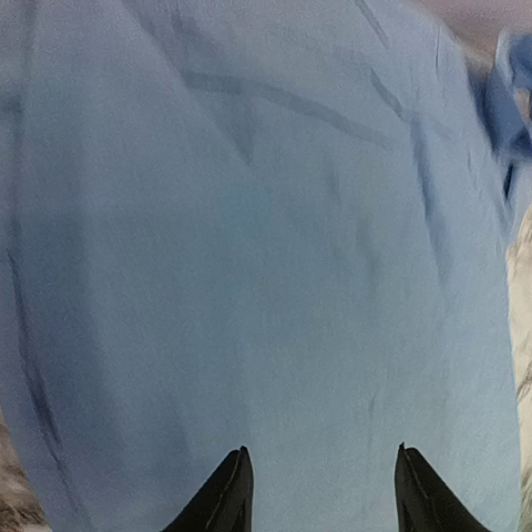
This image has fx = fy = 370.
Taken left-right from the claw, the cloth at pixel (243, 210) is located 4.2 cm to the left.
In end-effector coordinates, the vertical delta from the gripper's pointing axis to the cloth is 3.8 cm up.
